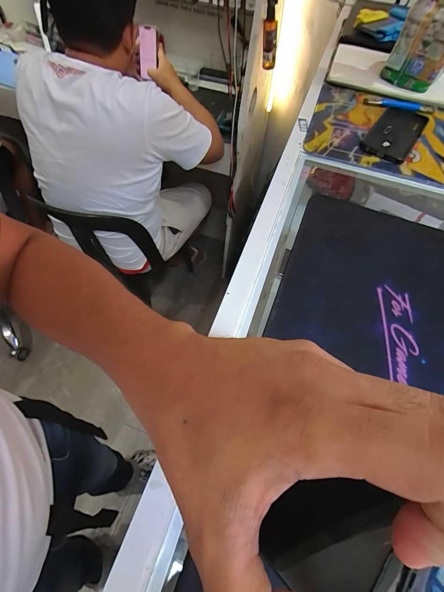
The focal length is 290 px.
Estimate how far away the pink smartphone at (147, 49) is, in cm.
97.6
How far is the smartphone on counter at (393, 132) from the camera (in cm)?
53.0
